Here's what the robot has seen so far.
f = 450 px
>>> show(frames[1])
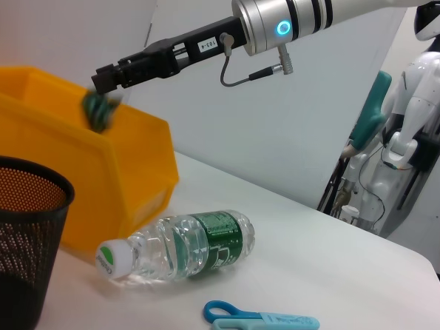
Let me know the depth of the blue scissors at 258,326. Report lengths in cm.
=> 40.6 centimetres.
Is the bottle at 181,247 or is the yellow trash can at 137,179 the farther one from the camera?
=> The yellow trash can.
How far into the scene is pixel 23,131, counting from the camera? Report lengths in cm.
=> 40.9 centimetres.
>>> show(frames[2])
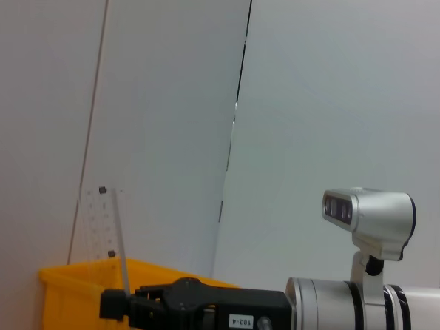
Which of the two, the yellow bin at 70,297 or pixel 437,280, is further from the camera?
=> Pixel 437,280.
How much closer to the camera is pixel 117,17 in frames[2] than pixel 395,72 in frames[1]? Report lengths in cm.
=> 158.2 centimetres.
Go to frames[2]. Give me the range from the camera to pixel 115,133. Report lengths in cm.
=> 58.1 centimetres.
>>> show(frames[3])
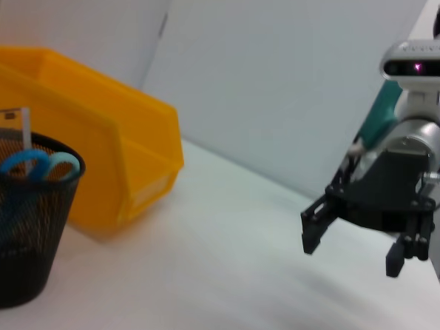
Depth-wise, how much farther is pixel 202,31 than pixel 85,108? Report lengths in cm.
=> 40.6 centimetres.
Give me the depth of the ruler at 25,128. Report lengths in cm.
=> 27.6 centimetres.
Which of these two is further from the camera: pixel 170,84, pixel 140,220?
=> Pixel 170,84.
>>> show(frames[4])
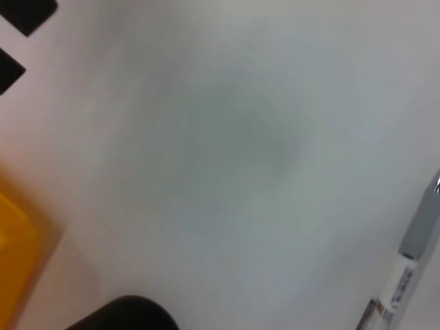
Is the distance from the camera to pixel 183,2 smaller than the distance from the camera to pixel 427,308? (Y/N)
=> N.
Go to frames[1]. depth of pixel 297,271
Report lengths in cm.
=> 55.2 centimetres.
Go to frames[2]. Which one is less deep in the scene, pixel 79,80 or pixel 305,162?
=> Pixel 79,80.
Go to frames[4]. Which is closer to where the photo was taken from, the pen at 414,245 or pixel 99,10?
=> The pen at 414,245.
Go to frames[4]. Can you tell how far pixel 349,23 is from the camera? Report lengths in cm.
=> 26.1 centimetres.
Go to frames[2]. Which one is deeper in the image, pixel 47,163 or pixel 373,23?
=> Pixel 373,23.
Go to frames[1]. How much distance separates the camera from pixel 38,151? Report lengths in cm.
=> 41.0 centimetres.
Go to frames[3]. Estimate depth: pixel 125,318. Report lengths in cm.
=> 35.3 centimetres.
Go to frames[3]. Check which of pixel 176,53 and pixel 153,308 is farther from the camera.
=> Pixel 176,53.
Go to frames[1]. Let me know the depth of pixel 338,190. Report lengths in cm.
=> 238.9 centimetres.
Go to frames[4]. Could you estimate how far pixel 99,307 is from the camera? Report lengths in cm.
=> 35.1 centimetres.
